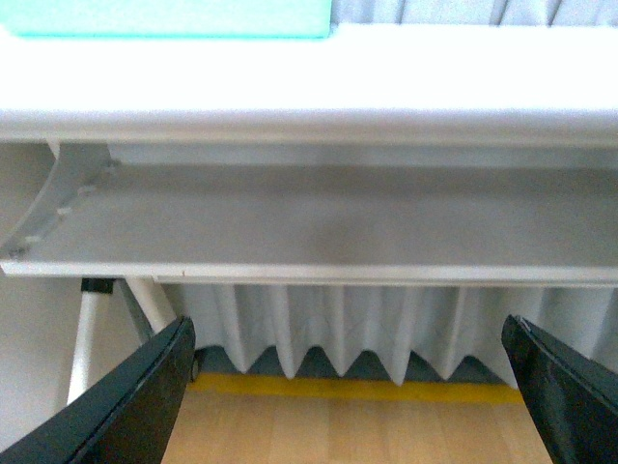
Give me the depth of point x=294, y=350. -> 804 millimeters
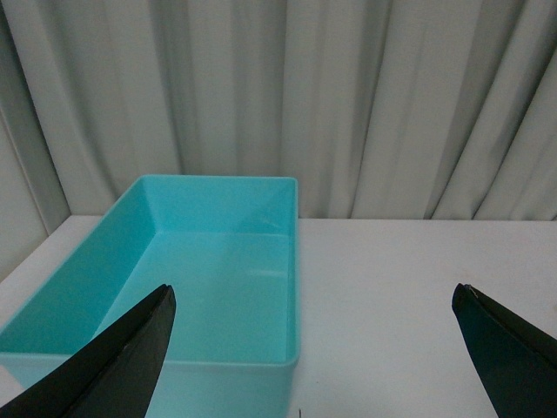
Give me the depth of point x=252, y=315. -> 421 millimeters
